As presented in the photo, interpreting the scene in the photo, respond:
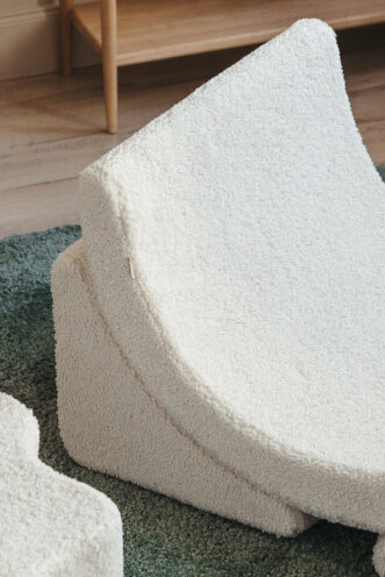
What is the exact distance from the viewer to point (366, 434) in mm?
2405

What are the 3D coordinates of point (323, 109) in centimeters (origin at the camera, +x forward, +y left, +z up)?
(274, -22, 30)

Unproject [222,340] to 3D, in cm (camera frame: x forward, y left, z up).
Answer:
(250, -5, -8)

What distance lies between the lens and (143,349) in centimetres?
243

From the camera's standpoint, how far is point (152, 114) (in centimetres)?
376

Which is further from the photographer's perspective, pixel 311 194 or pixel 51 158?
pixel 51 158

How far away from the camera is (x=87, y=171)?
2.38 meters

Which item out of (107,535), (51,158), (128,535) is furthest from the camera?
(51,158)

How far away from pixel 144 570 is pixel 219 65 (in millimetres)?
1808

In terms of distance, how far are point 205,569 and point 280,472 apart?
0.64ft

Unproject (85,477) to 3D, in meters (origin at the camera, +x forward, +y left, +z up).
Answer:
(2.62, 0.17, -0.30)

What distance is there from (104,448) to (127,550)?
185mm

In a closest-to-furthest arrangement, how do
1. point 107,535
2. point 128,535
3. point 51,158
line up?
point 107,535 → point 128,535 → point 51,158

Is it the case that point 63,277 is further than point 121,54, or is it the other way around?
point 121,54

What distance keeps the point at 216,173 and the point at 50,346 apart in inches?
23.0

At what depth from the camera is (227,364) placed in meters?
2.47

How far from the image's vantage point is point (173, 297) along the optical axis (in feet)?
8.03

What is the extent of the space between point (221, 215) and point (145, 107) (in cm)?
130

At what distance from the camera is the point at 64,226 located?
3.32 m

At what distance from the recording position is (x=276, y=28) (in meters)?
3.69

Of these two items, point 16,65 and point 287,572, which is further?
point 16,65

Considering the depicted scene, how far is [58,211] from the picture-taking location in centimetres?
339

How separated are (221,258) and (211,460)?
0.31m
